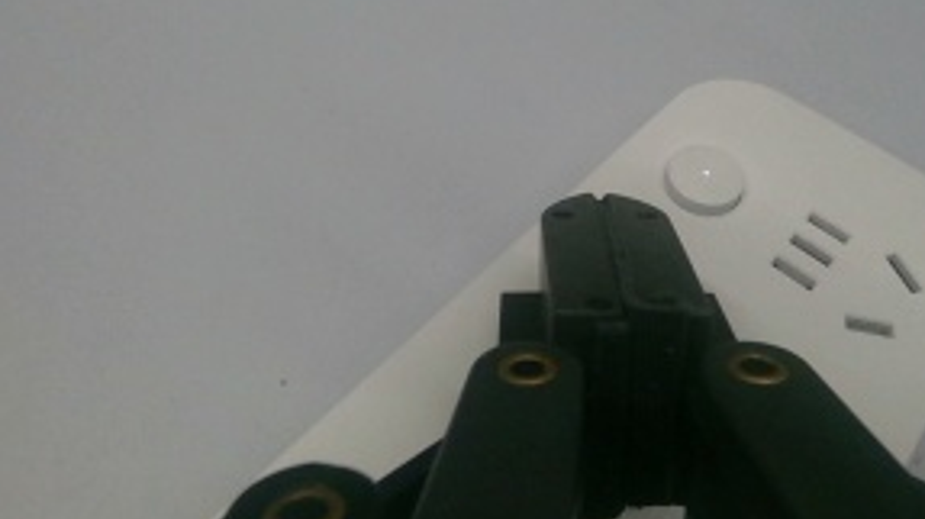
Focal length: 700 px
Operator: What distance separates the round button from the camera?
Robot: 0.132 m, roughly.
Operator: Planning a pinch grasp on the round button: how wide is it?
Robot: Best guess: 0.015 m.
Operator: Looking at this photo, what's the depth of the power strip?
Robot: 0.125 m from the camera.
